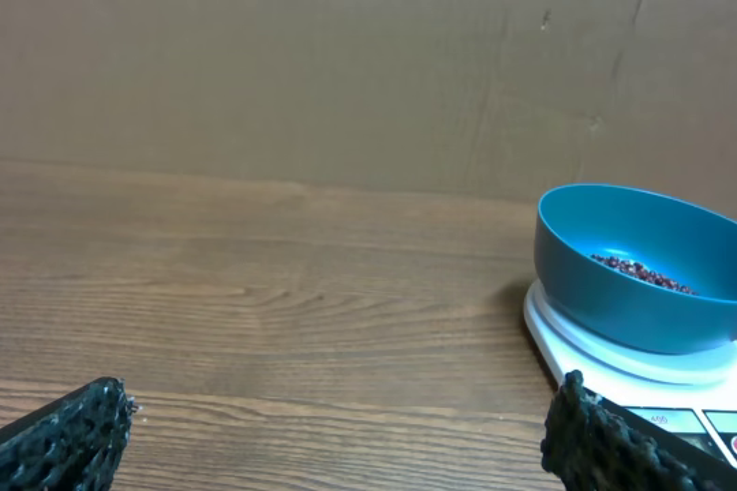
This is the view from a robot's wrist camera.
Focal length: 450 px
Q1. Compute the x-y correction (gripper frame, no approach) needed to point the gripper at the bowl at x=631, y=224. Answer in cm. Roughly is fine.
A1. 26 cm to the right and 8 cm down

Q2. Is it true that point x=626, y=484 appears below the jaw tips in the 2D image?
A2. yes

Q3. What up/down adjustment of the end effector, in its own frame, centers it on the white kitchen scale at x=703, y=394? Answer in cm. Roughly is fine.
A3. 15 cm down

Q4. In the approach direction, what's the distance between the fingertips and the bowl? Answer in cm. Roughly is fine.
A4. 29 cm

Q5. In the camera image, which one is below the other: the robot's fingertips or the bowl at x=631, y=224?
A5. the robot's fingertips

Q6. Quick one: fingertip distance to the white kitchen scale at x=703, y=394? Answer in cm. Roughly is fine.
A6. 32 cm

